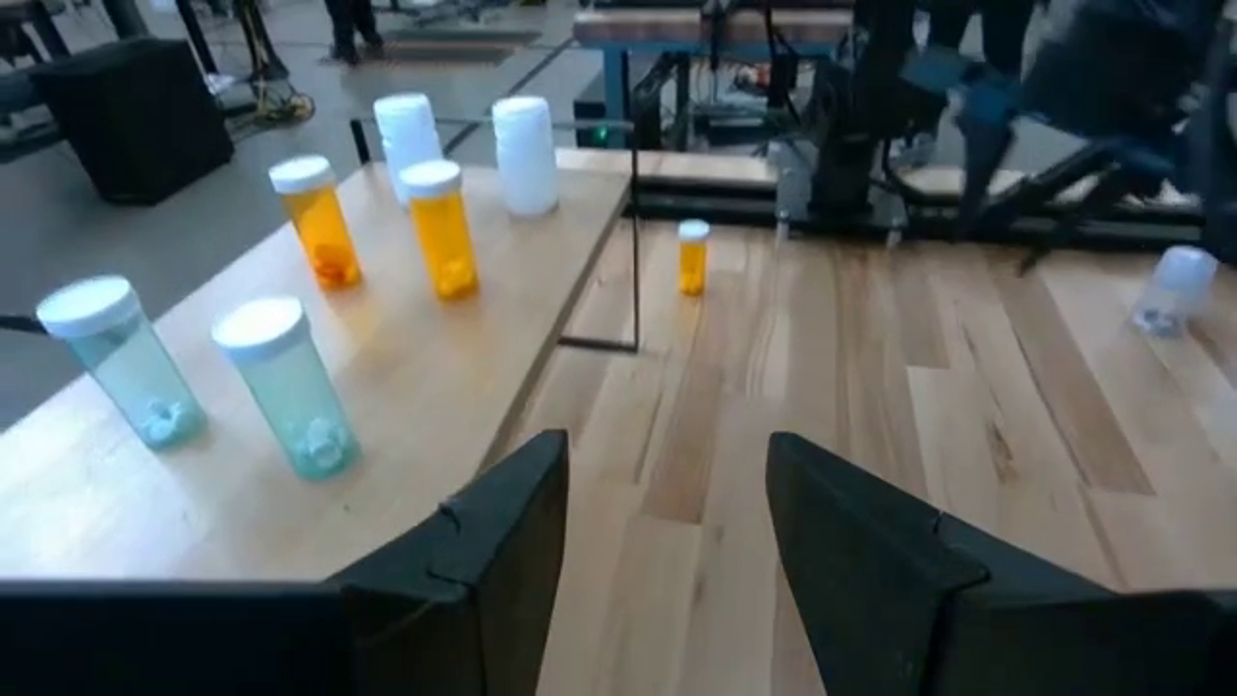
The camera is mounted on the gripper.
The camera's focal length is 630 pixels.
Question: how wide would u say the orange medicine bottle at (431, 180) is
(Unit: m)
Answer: 0.023 m

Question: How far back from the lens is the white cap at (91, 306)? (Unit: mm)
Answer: 203 mm

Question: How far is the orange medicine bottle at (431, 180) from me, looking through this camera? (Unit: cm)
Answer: 27.2 cm

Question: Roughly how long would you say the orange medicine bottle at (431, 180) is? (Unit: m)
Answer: 0.062 m

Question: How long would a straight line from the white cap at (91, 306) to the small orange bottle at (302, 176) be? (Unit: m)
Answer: 0.107 m

